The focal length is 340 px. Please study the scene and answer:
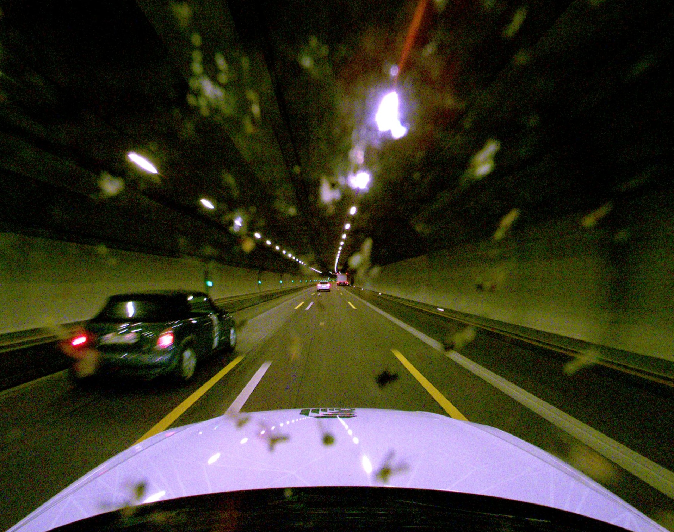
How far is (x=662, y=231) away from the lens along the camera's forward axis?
21.2ft

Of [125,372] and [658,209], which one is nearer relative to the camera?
[125,372]

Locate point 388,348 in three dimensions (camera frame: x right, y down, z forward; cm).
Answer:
(112, 180, 751)

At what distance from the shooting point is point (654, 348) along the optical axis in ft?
20.5

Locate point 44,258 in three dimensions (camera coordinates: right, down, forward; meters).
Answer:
(-9.99, -0.23, 11.26)

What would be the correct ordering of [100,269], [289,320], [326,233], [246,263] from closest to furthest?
[289,320]
[100,269]
[326,233]
[246,263]

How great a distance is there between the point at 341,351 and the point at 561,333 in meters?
5.61

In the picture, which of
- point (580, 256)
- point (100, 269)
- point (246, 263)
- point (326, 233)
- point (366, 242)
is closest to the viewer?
point (580, 256)

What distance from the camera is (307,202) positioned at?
655 inches

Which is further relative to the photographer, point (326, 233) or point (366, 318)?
point (326, 233)

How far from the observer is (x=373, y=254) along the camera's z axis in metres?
39.5

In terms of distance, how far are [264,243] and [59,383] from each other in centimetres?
2767

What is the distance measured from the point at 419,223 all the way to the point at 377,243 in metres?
13.8

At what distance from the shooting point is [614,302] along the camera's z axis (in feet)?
24.2

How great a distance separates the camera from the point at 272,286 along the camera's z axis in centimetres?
5680

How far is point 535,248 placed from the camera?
10278 mm

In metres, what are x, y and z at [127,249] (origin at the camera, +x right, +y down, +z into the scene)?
(-9.96, -0.77, 15.84)

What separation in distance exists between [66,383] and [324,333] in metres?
6.87

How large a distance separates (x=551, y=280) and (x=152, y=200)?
14.4 metres

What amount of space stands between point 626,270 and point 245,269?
117ft

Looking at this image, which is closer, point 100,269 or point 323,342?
point 323,342

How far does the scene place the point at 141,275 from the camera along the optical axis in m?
17.4

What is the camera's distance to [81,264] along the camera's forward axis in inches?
512
